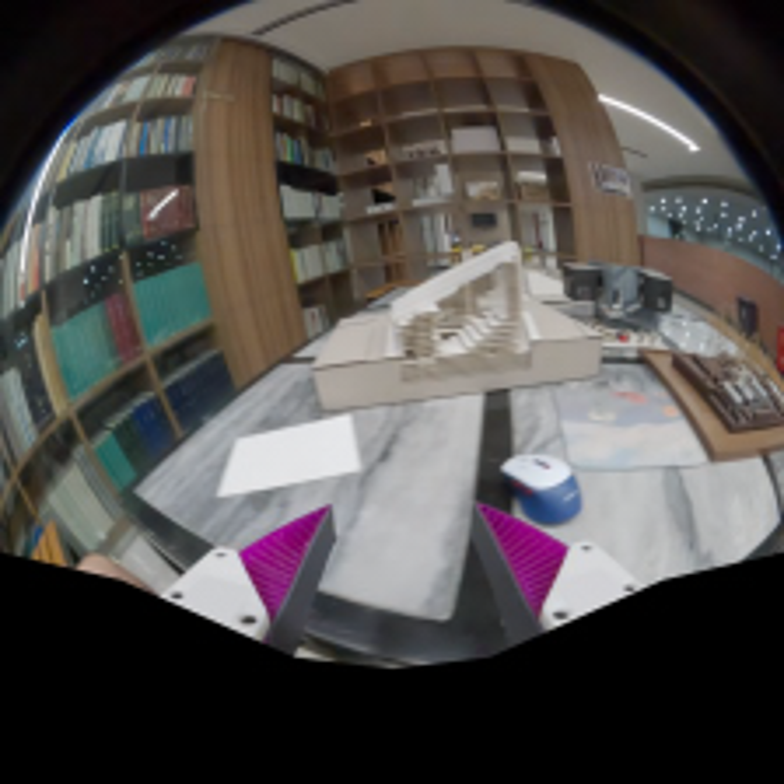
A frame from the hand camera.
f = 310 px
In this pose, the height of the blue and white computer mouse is 0.037 meters.
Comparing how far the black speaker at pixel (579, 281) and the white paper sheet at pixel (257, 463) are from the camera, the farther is the black speaker.
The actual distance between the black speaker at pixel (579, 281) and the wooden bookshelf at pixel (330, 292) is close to 2.415 meters.
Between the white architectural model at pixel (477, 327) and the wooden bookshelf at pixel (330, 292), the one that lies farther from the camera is the wooden bookshelf.
